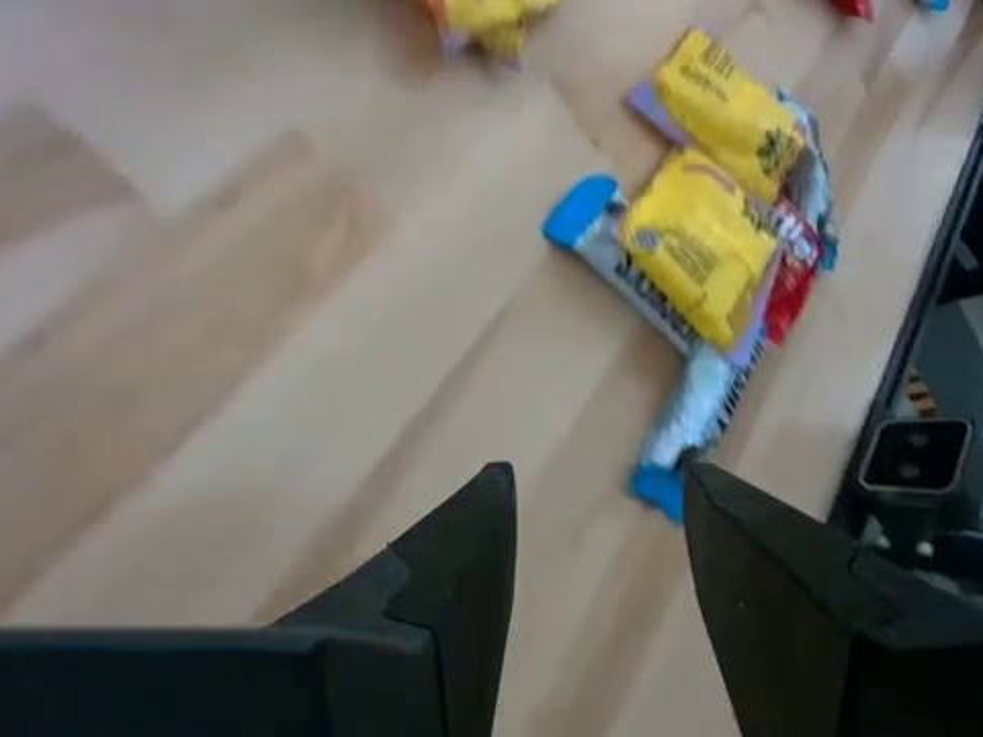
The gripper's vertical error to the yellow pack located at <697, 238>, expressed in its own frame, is 1.9 cm up.
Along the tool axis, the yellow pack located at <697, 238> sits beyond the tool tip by 15.4 cm.
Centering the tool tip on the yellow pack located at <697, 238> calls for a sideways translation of 4.7 cm right.
